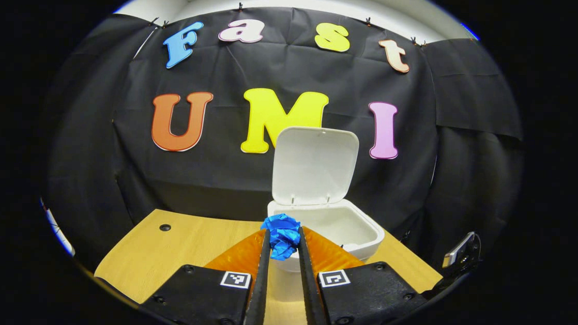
Which of these is closer to the viewer: the spot at x=410, y=201 or the spot at x=170, y=84?
Answer:
spot at x=170, y=84
Checking: how far is the spot at x=348, y=159 from the spot at x=317, y=222 in cm? Number only.
Answer:
19.4
Work out how far the spot at x=267, y=93 is from the camera's viewpoint. Measure in cm. Number only.
Answer:
60.9
What's the camera's distance to the spot at x=178, y=193 in cm? Number only.
Answer:
60.5
